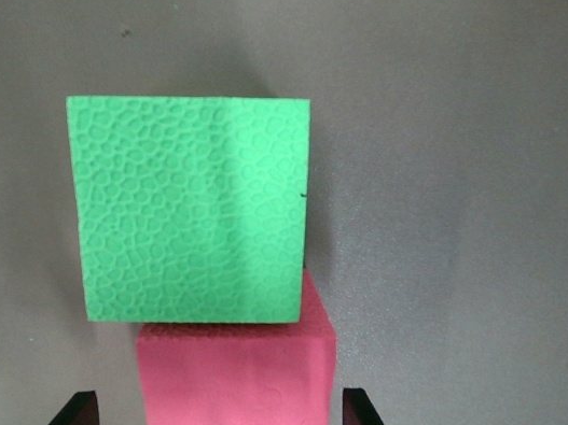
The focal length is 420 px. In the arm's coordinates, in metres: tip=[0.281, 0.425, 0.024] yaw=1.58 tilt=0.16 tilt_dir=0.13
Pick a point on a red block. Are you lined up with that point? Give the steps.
Red block: pixel (235, 411)
Going straight down, the gripper lands at: (220, 397)
Offset right in the image ≈ 0.006 m
Offset up in the image ≈ 0.017 m (measured parallel to the ground, though from here the point appears below the landing spot)
Image right, in the arm's axes = (cos(yaw), sin(yaw)) = (cos(1.58), sin(1.58)) = (-0.009, 1.000)
Image up, in the arm's axes = (-sin(yaw), cos(yaw)) = (-1.000, -0.009)
Move = offset right × image right + offset up × image up = 0.006 × (-0.009, 1.000) + 0.017 × (-1.000, -0.009) = (-0.017, 0.006) m
Goal = tip + move = (0.281, 0.425) + (-0.017, 0.006) = (0.264, 0.431) m
Distance to move = √((-0.017)² + 0.006²) = 0.018 m
Lined up (within 0.02 m)? 0.018 < 0.02, so yes
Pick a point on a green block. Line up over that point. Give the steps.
Green block: pixel (190, 206)
Going straight down, the gripper lands at: (220, 397)
Offset right in the image ≈ -0.005 m
Offset up in the image ≈ 0.082 m
Image right, in the arm's axes = (cos(yaw), sin(yaw)) = (cos(1.58), sin(1.58)) = (-0.009, 1.000)
Image up, in the arm's axes = (-sin(yaw), cos(yaw)) = (-1.000, -0.009)
Move = offset right × image right + offset up × image up = -0.005 × (-0.009, 1.000) + 0.082 × (-1.000, -0.009) = (-0.082, -0.006) m
Goal = tip + move = (0.281, 0.425) + (-0.082, -0.006) = (0.199, 0.419) m
Distance to move = √((-0.082)² + (-0.006)²) = 0.082 m
Already lined up (within 0.02 m)? 0.082 ≥ 0.02, so no
